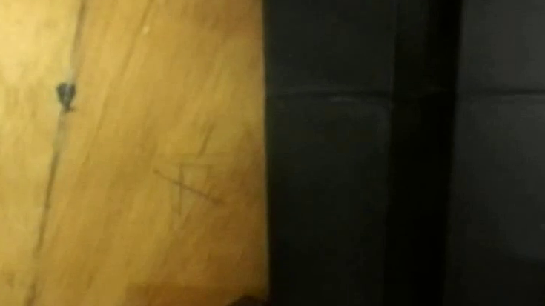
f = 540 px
Estimate the distance that separates the spot at pixel x=20, y=281 and the spot at pixel x=104, y=281. Measure in metres.
=> about 0.021 metres
camera to the spot at pixel x=267, y=249 distance pls
Measure in metres.
=> about 0.132 metres
Tell me how far into the scene the spot at pixel x=137, y=125 sits, measured from the camera. Measure in metres.
=> about 0.126 metres
Find the distance between the spot at pixel x=174, y=144 and the spot at pixel x=414, y=153. Measure in metres.
=> about 0.055 metres
How far apart are the spot at pixel x=497, y=195 and the spot at pixel x=267, y=249 in real space, point to point in metres?
=> about 0.054 metres
Give the depth of the spot at pixel x=104, y=281 relative to the camera. Measure in metres.
=> about 0.133 metres
What's the range from the camera to the spot at pixel x=174, y=144 in metres?
=> about 0.127 metres
camera to the spot at pixel x=497, y=195 distance pls
Measure in metres.
=> about 0.115 metres
